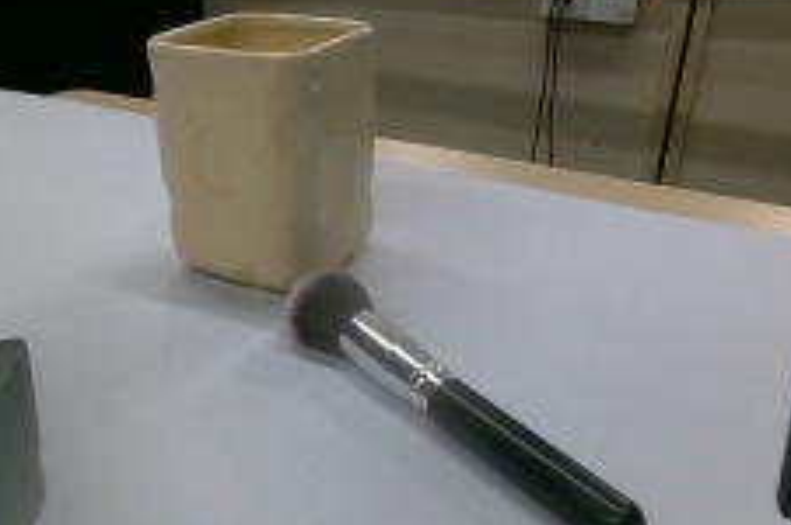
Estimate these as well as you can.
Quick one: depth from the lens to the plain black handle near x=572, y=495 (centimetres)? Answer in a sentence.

Looking through the camera, the plain black handle near x=572, y=495 is about 22.0 cm away.

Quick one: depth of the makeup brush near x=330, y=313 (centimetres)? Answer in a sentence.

Looking through the camera, the makeup brush near x=330, y=313 is about 29.9 cm away.

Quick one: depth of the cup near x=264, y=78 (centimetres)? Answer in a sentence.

Looking through the camera, the cup near x=264, y=78 is about 29.5 cm away.

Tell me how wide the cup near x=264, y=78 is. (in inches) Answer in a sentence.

The width of the cup near x=264, y=78 is 3.8 in.

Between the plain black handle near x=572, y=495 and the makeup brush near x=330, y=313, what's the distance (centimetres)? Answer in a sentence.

The makeup brush near x=330, y=313 lies at a distance from the plain black handle near x=572, y=495 of about 11.8 cm.

